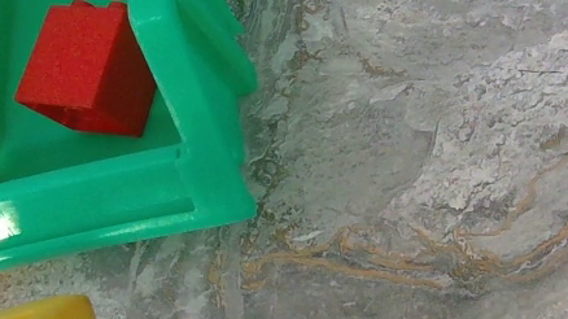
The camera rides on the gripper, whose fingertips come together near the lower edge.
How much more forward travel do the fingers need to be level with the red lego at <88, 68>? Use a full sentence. In the pointing direction, the distance still to close between the jaws and the red lego at <88, 68> is 3.7 inches.
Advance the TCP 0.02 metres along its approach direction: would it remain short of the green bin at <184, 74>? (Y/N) Y
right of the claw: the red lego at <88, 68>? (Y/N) N
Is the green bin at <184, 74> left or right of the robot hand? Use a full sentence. The green bin at <184, 74> lies to the gripper's left.
